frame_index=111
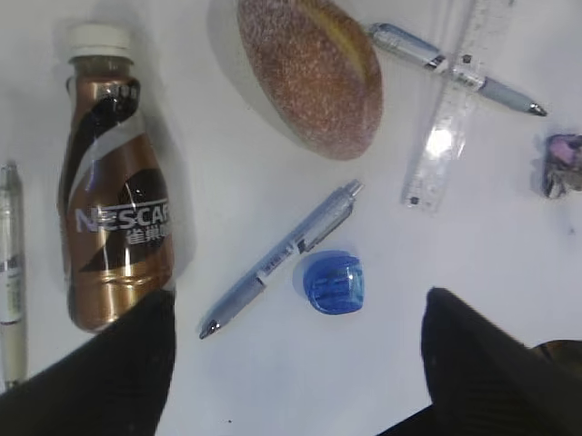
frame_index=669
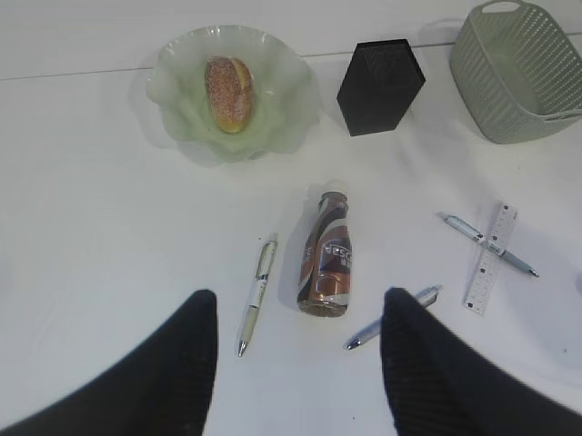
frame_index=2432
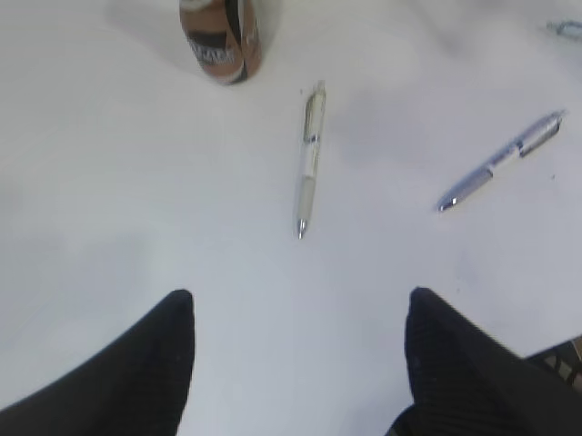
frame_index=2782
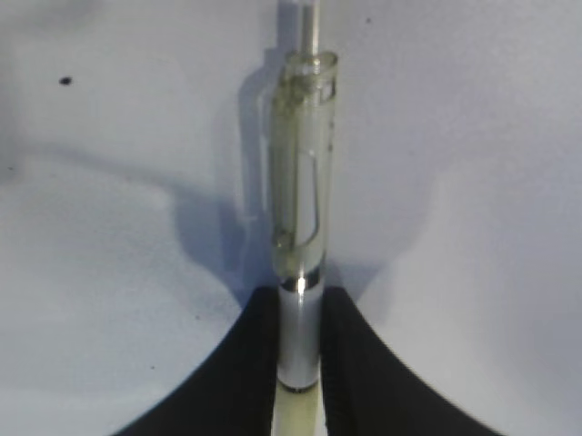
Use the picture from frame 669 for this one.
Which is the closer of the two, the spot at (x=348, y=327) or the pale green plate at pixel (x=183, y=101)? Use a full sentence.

Of the pale green plate at pixel (x=183, y=101) and the spot at (x=348, y=327), the one nearer the lens is the spot at (x=348, y=327).

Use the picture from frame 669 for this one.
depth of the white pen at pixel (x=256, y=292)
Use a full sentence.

The white pen at pixel (x=256, y=292) has a depth from the camera of 51.4 centimeters.

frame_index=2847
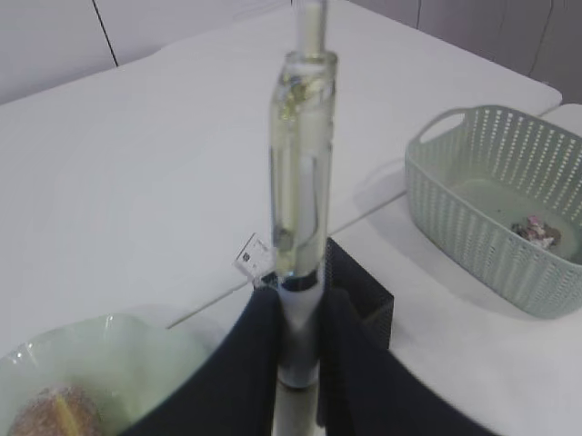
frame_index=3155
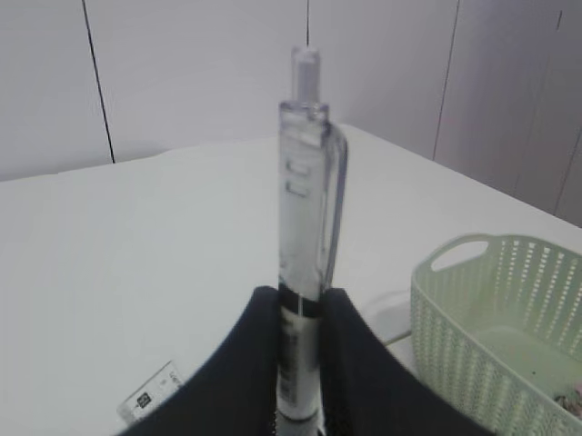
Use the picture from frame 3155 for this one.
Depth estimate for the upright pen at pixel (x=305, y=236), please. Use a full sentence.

In camera coordinates, the upright pen at pixel (x=305, y=236) has a depth of 10.0 centimeters.

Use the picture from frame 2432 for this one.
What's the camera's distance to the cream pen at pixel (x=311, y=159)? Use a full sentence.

The z-distance from the camera to the cream pen at pixel (x=311, y=159) is 38.7 centimeters.

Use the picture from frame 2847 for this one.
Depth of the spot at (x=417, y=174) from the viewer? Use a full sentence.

The spot at (x=417, y=174) lies at roughly 42.7 centimeters from the camera.

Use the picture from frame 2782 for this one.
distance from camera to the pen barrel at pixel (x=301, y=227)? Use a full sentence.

The pen barrel at pixel (x=301, y=227) lies at roughly 10.4 centimeters from the camera.

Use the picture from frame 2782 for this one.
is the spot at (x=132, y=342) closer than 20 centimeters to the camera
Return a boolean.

true

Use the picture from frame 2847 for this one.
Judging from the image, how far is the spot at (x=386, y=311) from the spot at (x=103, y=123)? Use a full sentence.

The 3D distance between the spot at (x=386, y=311) and the spot at (x=103, y=123) comes to 56.5 centimeters.

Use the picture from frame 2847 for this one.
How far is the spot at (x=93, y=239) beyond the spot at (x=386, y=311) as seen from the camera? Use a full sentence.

Depth-wise, the spot at (x=93, y=239) exceeds the spot at (x=386, y=311) by 21.7 centimeters.

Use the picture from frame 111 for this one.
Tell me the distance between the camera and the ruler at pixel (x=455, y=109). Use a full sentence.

The camera's distance to the ruler at pixel (x=455, y=109) comes out to 30.2 centimeters.

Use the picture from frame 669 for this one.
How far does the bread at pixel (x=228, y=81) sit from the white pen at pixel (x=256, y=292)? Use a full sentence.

Measured point to point, the white pen at pixel (x=256, y=292) and the bread at pixel (x=228, y=81) are 26.7 centimeters apart.

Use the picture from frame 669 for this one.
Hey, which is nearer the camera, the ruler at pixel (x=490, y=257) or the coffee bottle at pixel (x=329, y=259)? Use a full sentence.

Depth-wise, of the ruler at pixel (x=490, y=257) and the coffee bottle at pixel (x=329, y=259), the nearer is the coffee bottle.

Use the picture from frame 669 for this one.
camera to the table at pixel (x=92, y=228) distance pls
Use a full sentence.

The scene depth at the table at pixel (x=92, y=228) is 52.5 centimeters.

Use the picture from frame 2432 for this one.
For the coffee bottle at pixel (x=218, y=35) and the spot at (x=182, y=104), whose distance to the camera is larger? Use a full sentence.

Of the coffee bottle at pixel (x=218, y=35) and the spot at (x=182, y=104), the camera is farther from the spot at (x=182, y=104).

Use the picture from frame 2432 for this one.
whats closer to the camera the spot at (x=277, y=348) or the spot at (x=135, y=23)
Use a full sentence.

Checking the spot at (x=277, y=348) against the spot at (x=135, y=23), the one with less depth is the spot at (x=277, y=348).

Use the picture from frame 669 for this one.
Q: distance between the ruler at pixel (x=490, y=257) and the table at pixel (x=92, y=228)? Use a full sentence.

distance from the ruler at pixel (x=490, y=257) to the table at pixel (x=92, y=228) is roughly 49.9 centimeters

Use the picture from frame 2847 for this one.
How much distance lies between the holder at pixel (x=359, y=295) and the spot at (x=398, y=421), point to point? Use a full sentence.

distance from the holder at pixel (x=359, y=295) to the spot at (x=398, y=421) is roughly 27.5 centimeters

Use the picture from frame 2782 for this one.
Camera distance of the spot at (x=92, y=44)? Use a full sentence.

The camera sees the spot at (x=92, y=44) at a depth of 8.9 centimeters.

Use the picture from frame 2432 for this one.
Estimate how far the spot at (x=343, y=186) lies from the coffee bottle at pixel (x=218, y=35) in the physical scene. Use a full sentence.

Between the coffee bottle at pixel (x=218, y=35) and the spot at (x=343, y=186), the distance is 15.9 centimeters.

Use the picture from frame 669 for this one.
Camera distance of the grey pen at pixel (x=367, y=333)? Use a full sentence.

The grey pen at pixel (x=367, y=333) is at a depth of 51.7 centimeters.

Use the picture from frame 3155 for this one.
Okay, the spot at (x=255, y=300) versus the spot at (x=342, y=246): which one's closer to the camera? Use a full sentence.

In the depth comparison of the spot at (x=255, y=300) and the spot at (x=342, y=246), the closer one is the spot at (x=255, y=300).

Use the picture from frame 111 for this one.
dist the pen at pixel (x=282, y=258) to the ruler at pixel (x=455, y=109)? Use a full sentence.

The estimated distance from the ruler at pixel (x=455, y=109) to the pen at pixel (x=282, y=258) is 15.3 centimeters.

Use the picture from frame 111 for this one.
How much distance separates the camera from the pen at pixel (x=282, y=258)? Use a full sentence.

The camera's distance to the pen at pixel (x=282, y=258) comes out to 29.1 centimeters.

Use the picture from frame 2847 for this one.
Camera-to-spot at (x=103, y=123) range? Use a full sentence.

The estimated depth of the spot at (x=103, y=123) from the camera is 69.4 centimeters.

